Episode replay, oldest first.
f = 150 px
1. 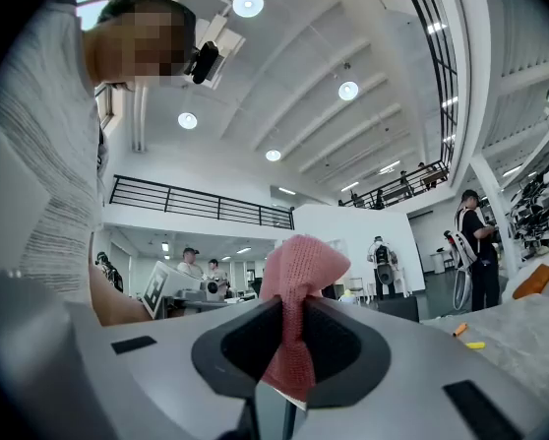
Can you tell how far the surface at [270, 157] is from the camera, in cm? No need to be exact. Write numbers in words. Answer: Four hundred ninety-eight centimetres
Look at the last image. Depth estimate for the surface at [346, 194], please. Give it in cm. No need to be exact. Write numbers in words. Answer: Seven hundred ninety-five centimetres
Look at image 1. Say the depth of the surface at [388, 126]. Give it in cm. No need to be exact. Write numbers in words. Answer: Four hundred fifty centimetres
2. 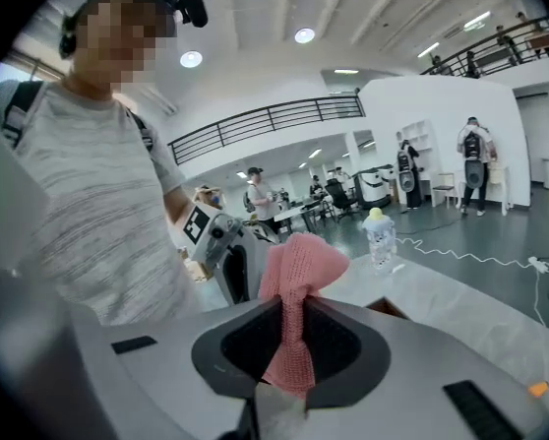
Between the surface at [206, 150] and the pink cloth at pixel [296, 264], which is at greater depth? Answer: The surface at [206, 150]
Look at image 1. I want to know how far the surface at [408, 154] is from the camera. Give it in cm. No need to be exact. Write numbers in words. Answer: Five hundred twenty-seven centimetres
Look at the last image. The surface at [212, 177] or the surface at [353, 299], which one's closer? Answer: The surface at [353, 299]
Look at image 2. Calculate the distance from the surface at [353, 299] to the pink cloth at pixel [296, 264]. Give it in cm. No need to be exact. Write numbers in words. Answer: Forty-three centimetres
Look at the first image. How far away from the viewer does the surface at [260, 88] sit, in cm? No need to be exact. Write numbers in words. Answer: Three hundred seventy-eight centimetres
